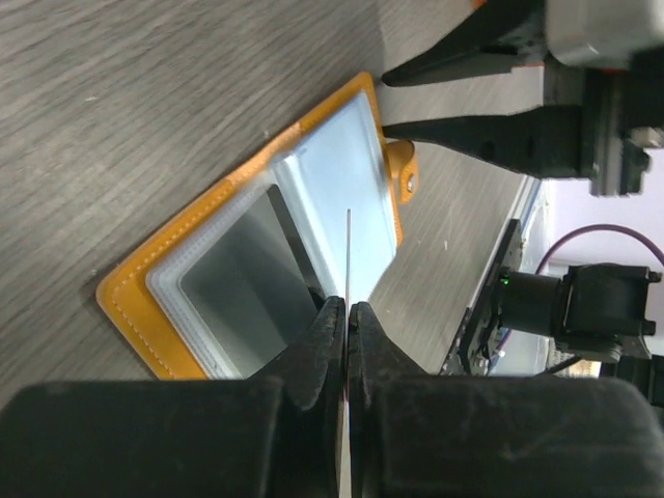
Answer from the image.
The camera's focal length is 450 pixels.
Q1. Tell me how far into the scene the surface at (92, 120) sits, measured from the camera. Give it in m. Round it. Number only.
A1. 0.12

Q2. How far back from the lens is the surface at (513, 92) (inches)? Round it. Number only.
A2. 18

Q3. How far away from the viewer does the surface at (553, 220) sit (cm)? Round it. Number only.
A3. 74

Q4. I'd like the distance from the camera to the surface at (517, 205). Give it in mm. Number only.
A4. 542

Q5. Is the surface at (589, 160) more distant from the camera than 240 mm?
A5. nope

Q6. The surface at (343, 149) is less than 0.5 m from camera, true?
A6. yep

